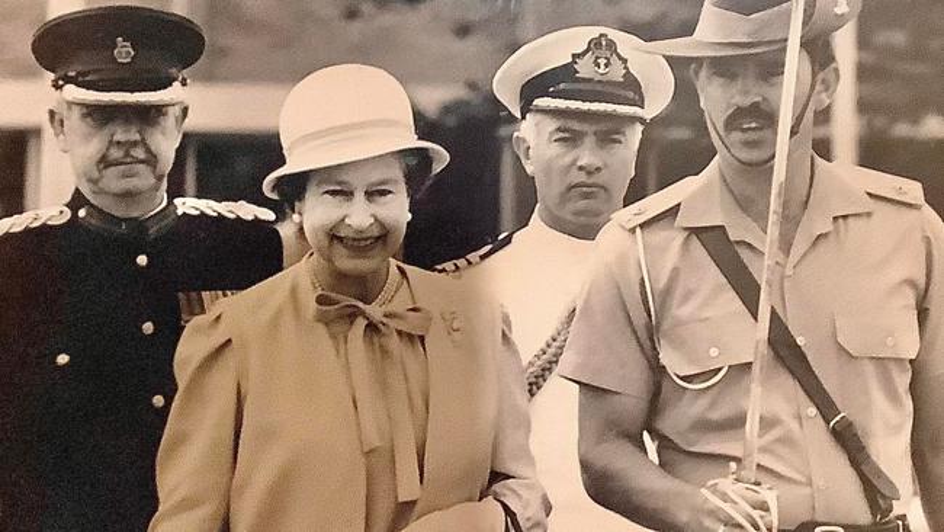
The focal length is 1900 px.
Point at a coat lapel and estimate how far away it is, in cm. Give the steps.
Location: (456, 396)
Endpoints: (450, 279), (459, 500)
Apparent size = √((459 − 450)² + (500 − 279)²) = 221 px
Actual size ≈ 34.1 cm
Depth = focal length × actual size ÷ apparent size = 1900 × 34.1 ÷ 221 = 293.2 cm
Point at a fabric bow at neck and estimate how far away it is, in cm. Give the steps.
Location: (366, 380)
Endpoints: (362, 303), (410, 500)
Apparent size = √((410 − 362)² + (500 − 303)²) = 203 px
Actual size ≈ 31.2 cm
Depth = focal length × actual size ÷ apparent size = 1900 × 31.2 ÷ 203 = 292.0 cm
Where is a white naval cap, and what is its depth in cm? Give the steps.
Location: (586, 74)
Endpoints: (495, 73), (674, 79)
Apparent size = √((674 − 495)² + (79 − 73)²) = 179 px
Actual size ≈ 28.4 cm
Depth = focal length × actual size ÷ apparent size = 1900 × 28.4 ÷ 179 = 301.5 cm
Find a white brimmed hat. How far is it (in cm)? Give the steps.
Location: (346, 121)
Endpoints: (279, 133), (411, 111)
Apparent size = √((411 − 279)² + (133 − 111)²) = 134 px
Actual size ≈ 20.8 cm
Depth = focal length × actual size ÷ apparent size = 1900 × 20.8 ÷ 134 = 294.9 cm
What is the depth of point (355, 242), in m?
2.93
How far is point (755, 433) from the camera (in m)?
2.97
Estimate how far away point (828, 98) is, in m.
3.06
